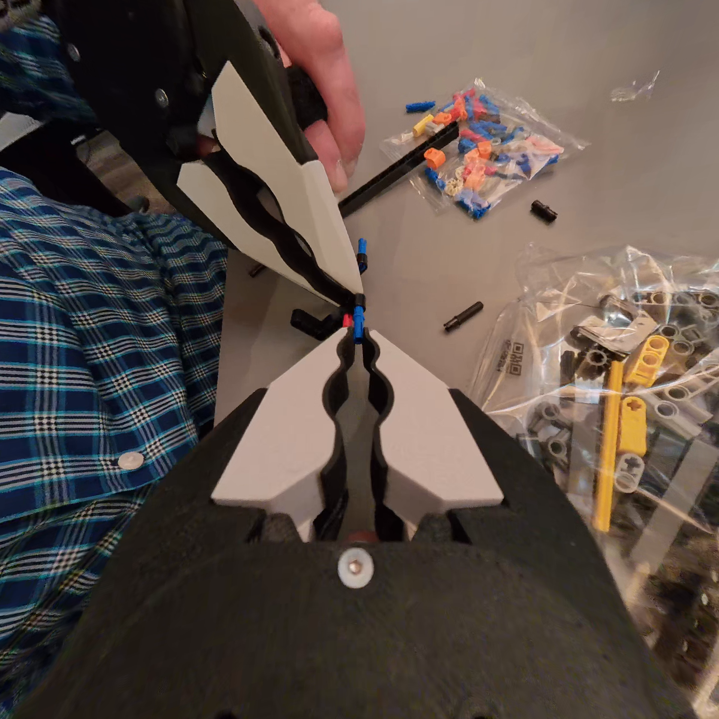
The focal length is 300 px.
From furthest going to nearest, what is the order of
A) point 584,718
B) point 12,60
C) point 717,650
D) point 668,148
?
point 12,60
point 668,148
point 717,650
point 584,718

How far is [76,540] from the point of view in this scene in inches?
5.37

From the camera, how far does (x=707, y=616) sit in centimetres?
9.8

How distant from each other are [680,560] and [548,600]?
0.105 metres

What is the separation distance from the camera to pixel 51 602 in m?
0.141

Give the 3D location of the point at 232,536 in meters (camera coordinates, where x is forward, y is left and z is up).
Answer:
(0.057, 0.024, -0.033)

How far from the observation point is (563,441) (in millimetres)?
128

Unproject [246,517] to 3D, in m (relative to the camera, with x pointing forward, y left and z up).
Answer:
(0.060, 0.023, -0.032)

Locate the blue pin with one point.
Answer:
(358, 325)

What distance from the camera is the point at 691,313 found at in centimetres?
13.1

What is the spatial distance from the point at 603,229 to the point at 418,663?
206 mm

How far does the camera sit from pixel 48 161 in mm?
346

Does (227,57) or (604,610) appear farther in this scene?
(227,57)

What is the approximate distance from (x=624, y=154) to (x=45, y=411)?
322 mm

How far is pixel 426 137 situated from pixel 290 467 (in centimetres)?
26.2

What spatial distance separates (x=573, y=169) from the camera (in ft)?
0.595

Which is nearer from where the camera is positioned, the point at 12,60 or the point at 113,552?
the point at 113,552

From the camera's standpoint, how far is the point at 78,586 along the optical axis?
0.478 feet
